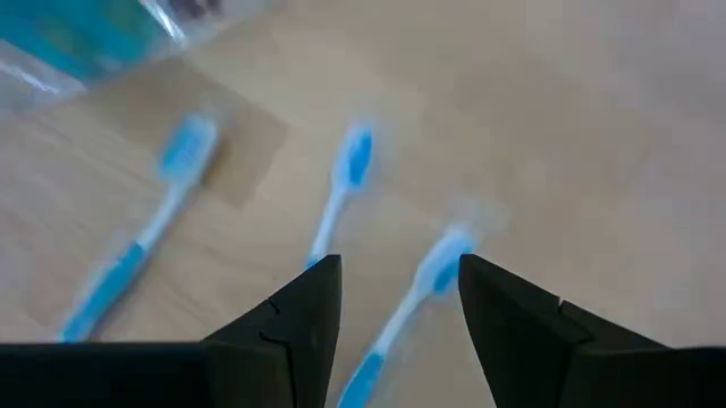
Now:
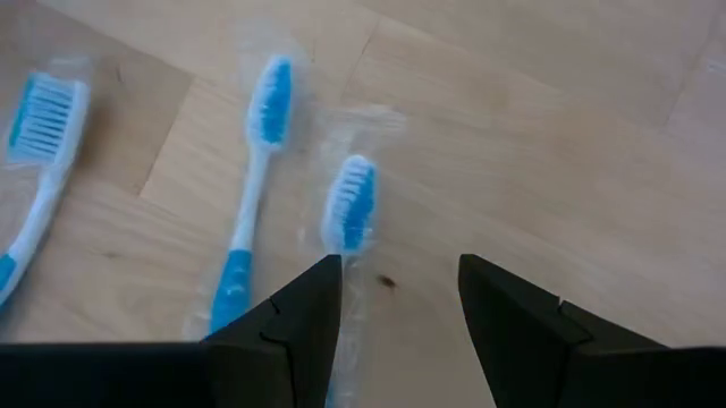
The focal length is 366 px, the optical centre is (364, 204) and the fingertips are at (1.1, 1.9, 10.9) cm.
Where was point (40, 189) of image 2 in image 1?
[168, 198]
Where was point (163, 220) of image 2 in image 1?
[257, 230]
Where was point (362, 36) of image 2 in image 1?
[417, 117]
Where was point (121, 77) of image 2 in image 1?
[239, 122]
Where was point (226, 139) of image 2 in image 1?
[313, 176]
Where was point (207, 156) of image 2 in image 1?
[297, 187]
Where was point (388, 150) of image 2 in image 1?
[428, 198]
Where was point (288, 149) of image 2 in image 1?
[360, 189]
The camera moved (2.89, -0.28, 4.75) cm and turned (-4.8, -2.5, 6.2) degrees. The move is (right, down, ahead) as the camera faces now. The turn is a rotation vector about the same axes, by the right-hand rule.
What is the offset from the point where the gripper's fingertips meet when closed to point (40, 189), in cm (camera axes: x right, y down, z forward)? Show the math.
Match in image 1: (168, 198)
Lens distortion: small
Corrected for the turn = (168, 198) rotated by (4.8, 2.5, -6.2) degrees = (186, 188)
Shift in x = 186 − 40 = 146 px
Pixels from centre = 186 − 364 = -178 px
Depth = (focal length × move right − pixels from centre × move ahead) / shift = (366 × 2.89 − (-178) × 4.75) / 146 = (1057.74 − (-845.5)) / 146 = 1903.24 / 146 = 13.0 cm
Right of the camera ≈ -11.7 cm
Down from the camera ≈ -0.5 cm
Offset = (right, down, depth) − fingertips = (-11.7, -0.5, 13.0) − (1.1, 1.9, 10.9) = (-12.8, -2.4, 2.1) cm
Between the fingers? no
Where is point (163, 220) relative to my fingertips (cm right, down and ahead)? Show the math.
Match in image 1: (257, 230)
Lens distortion: small
Corrected for the turn = (257, 230) rotated by (4.8, 2.5, -6.2) degrees = (276, 210)
Shift in x = 276 − 163 = 113 px
Pixels from centre = 276 − 364 = -88 px
Depth = (focal length × move right − pixels from centre × move ahead) / shift = (366 × 2.89 − (-88) × 4.75) / 113 = (1057.74 − (-418)) / 113 = 1475.74 / 113 = 13.1 cm
Right of the camera = (x − centre x) × depth / focal length = (163 − 364) × 13.1 / 366 = -7.2 cm
Down from the camera = (y − centre y) × depth / focal length = (220 − 204) × 13.1 / 366 = 0.6 cm
Offset = (right, down, depth) − fingertips = (-7.2, 0.6, 13.1) − (1.1, 1.9, 10.9) = (-8.3, -1.3, 2.2) cm
Between the fingers? no
